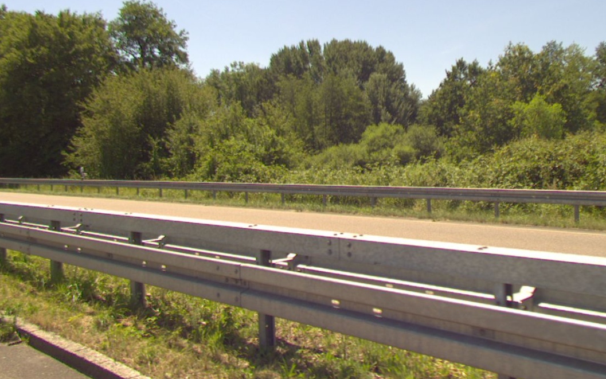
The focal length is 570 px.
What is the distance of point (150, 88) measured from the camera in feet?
129

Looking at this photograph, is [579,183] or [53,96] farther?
[53,96]

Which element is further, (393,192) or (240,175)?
(240,175)

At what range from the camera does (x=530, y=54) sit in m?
35.4

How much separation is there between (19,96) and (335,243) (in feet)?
142

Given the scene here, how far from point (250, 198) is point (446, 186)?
341 inches

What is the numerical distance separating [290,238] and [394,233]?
2.12m

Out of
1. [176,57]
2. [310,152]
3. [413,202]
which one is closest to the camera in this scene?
[413,202]

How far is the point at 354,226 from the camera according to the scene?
1326 centimetres

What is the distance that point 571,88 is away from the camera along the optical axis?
108 ft

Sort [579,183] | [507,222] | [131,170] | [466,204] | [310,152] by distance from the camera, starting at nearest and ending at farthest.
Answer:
[507,222]
[579,183]
[466,204]
[310,152]
[131,170]

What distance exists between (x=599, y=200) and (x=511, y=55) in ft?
85.3

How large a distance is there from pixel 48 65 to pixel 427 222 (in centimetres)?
4509

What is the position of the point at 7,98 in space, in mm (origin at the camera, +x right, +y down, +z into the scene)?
(-23032, -6985, 46980)

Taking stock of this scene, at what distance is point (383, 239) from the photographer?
1080 centimetres

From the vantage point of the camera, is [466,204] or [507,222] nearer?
[507,222]

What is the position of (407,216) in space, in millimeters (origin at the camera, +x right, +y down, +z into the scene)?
(2784, 697, 15041)

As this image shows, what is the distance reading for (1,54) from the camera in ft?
161

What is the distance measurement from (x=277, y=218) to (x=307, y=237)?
159 inches

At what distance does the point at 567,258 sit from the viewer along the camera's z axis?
318 inches

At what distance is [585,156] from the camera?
50.2ft

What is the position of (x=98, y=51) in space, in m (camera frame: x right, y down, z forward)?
(-16.61, -11.03, 48.12)

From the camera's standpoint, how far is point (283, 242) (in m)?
10.9
